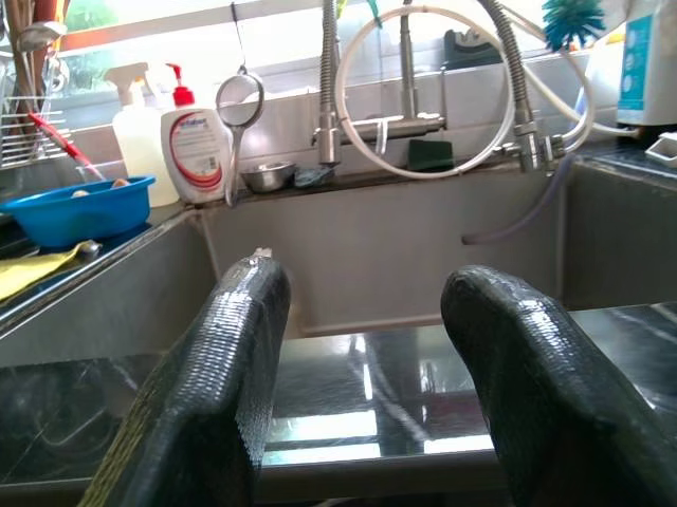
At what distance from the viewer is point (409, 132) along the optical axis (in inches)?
22.80

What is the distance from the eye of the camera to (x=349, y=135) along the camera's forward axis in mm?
566

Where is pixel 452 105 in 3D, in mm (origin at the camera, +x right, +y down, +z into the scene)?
(156, -208, 605)

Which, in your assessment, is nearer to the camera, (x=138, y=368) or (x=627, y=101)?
(x=138, y=368)

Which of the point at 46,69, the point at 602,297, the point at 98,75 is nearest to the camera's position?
the point at 602,297

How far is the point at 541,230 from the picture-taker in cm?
59.8

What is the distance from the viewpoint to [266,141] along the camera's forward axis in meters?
0.64

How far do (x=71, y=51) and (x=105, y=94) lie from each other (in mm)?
89

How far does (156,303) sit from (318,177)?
0.872 ft

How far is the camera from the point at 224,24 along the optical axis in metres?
0.61

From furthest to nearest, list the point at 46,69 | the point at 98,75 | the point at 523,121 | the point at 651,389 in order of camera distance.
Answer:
1. the point at 98,75
2. the point at 46,69
3. the point at 523,121
4. the point at 651,389

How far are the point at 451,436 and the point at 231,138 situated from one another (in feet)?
1.84

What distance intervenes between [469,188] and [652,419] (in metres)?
0.56

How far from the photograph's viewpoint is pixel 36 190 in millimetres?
650

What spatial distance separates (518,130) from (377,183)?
199 mm

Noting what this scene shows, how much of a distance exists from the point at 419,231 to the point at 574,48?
0.927 feet

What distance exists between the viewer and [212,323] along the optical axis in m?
0.07

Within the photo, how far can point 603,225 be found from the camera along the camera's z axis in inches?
19.25

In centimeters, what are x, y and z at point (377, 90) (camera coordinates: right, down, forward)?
(4.9, -23.0, 60.9)

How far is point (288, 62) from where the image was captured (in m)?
0.69

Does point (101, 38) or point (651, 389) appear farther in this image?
point (101, 38)

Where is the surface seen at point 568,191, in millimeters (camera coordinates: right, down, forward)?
(299, -78, 561)

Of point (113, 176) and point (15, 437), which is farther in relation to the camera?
point (113, 176)
